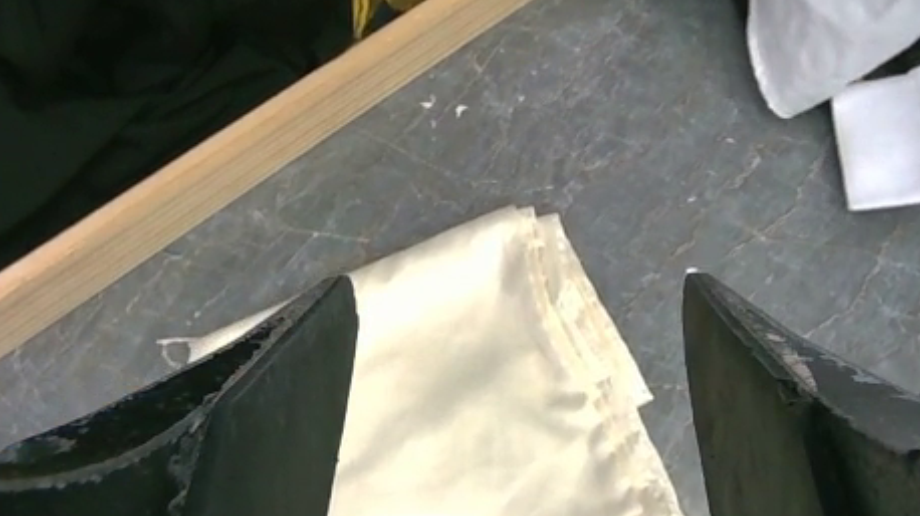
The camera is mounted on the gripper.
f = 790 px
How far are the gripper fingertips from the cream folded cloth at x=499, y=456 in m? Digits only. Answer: 0.324
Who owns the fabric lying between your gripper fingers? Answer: I can't tell from the photo who owns it.
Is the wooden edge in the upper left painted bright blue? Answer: No, the wooden edge is a light, natural wood colour.
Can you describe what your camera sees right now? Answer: A folded cream cloth lies on a grey, marble-patterned surface between my two dark gripper fingers. A light wooden edge runs diagonally across the upper left, with dark fabric beyond it. Some white items are partly visible in the upper right corner.
